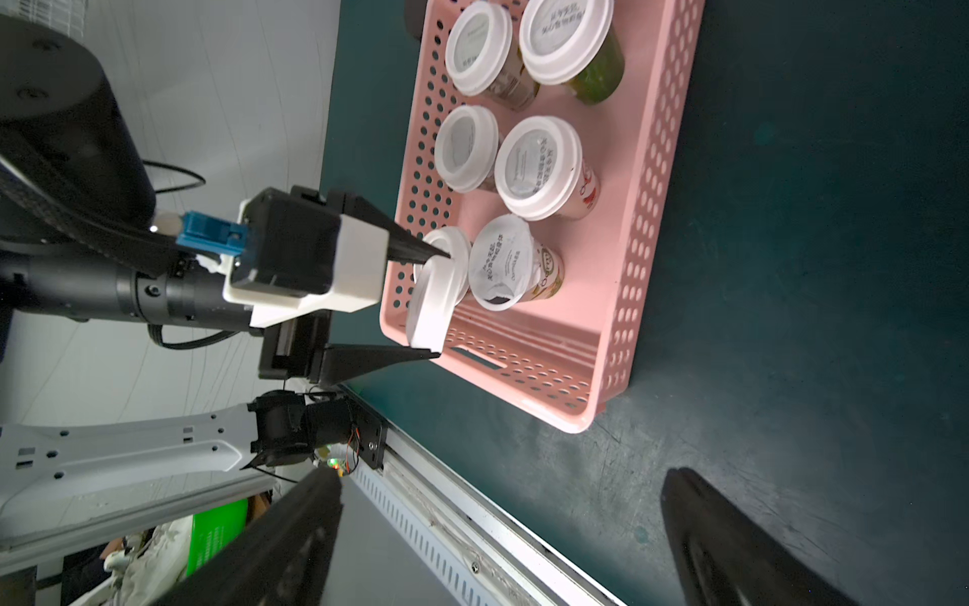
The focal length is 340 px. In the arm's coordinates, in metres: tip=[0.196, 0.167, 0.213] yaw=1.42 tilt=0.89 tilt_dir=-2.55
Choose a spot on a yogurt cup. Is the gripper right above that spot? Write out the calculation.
Yogurt cup: at (546, 182)
Where the gripper would land: (676, 405)
Error right in the picture ≈ -0.056 m
Error up in the picture ≈ 0.149 m
Picture right, in the arm's axes = (cos(yaw), sin(yaw)) = (cos(1.42), sin(1.42)) = (0.150, 0.989)
Picture up, in the arm's axes = (-sin(yaw), cos(yaw)) = (-0.989, 0.150)
Move = error right · picture right + error up · picture up = -0.056 · (0.150, 0.989) + 0.149 · (-0.989, 0.150) = (-0.156, -0.033) m
Goal = tip + move = (0.196, 0.167) + (-0.156, -0.033) = (0.040, 0.134) m
Distance to move = √((-0.156)² + (-0.033)²) = 0.159 m
Lined up (within 0.02 m)? 0.159 ≥ 0.02, so no
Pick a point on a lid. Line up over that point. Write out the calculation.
Lid: at (563, 30)
Where the gripper would land: (676, 405)
Error right in the picture ≈ -0.042 m
Error up in the picture ≈ 0.260 m
Picture right, in the arm's axes = (cos(yaw), sin(yaw)) = (cos(1.42), sin(1.42)) = (0.150, 0.989)
Picture up, in the arm's axes = (-sin(yaw), cos(yaw)) = (-0.989, 0.150)
Move = error right · picture right + error up · picture up = -0.042 · (0.150, 0.989) + 0.260 · (-0.989, 0.150) = (-0.263, -0.003) m
Goal = tip + move = (0.196, 0.167) + (-0.263, -0.003) = (-0.067, 0.164) m
Distance to move = √((-0.263)² + (-0.003)²) = 0.263 m
Already lined up (within 0.02 m)? 0.263 ≥ 0.02, so no
